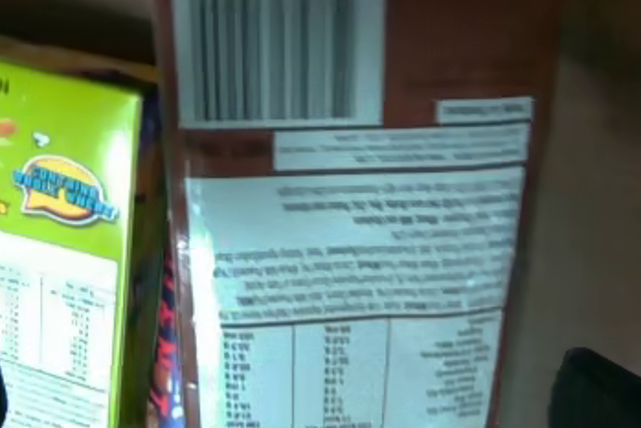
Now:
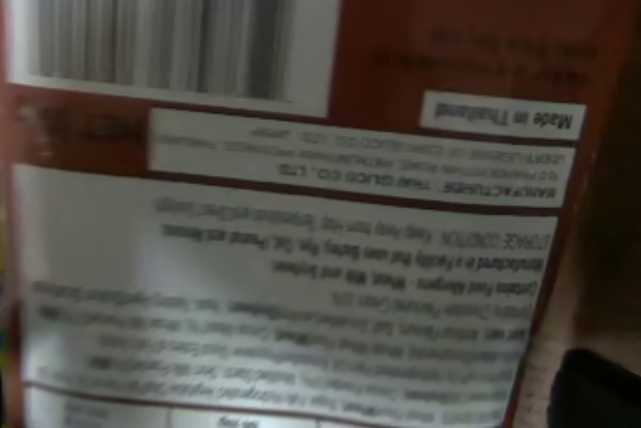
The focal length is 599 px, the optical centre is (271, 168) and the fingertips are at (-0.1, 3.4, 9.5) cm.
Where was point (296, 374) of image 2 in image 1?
[373, 289]
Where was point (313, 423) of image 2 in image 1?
[385, 320]
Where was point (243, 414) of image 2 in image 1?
[340, 321]
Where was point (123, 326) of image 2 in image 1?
[261, 274]
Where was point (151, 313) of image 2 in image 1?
[279, 262]
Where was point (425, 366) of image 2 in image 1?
[453, 271]
